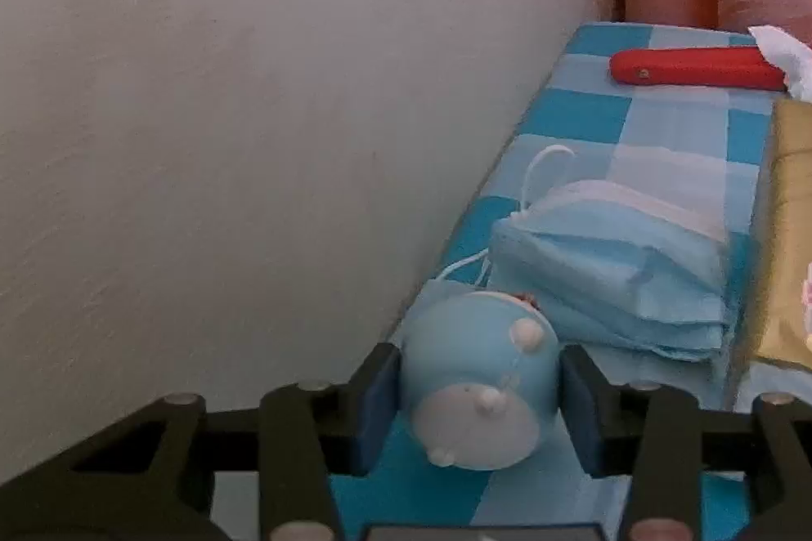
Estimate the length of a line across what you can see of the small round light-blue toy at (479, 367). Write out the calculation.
True span ~ 4.3 cm
Edge pixels: (477, 469), (482, 291)
Apparent span = sqrt((482 - 477)**2 + (469 - 291)**2) = 178 px
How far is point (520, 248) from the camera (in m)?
0.193
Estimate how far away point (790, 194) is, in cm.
16.2
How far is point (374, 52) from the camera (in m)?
0.182
